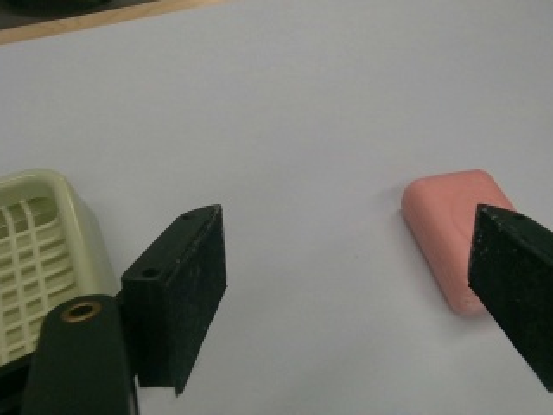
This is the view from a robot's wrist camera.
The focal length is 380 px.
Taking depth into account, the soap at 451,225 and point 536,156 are 129 millimeters apart.
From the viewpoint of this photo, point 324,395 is 163 millimeters away.
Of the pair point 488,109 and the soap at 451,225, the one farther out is point 488,109.
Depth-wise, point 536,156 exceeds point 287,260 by 50 millimeters.
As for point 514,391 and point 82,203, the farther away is point 82,203.
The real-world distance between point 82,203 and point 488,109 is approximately 294 millimeters.
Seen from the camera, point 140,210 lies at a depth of 225 millimeters.
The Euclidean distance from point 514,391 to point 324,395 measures 87 millimeters.
